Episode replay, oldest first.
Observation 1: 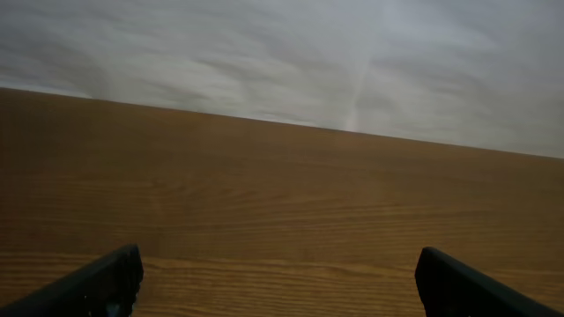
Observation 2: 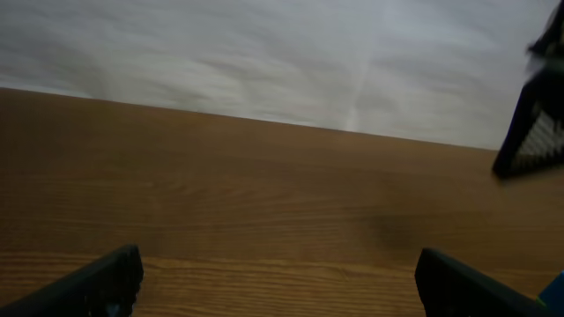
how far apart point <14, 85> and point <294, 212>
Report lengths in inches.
Roughly 21.6in.
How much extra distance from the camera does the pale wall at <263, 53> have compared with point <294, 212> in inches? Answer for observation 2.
Roughly 5.8in.
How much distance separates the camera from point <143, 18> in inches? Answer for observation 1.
Roughly 17.8in.
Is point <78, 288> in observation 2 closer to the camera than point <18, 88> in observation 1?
Yes.
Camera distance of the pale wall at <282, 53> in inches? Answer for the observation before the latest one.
Roughly 20.7in.
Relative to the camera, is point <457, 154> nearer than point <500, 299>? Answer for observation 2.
No.
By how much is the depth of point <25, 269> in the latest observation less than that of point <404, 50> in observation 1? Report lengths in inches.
11.1in.
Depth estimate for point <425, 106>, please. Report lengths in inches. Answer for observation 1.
Roughly 25.4in.
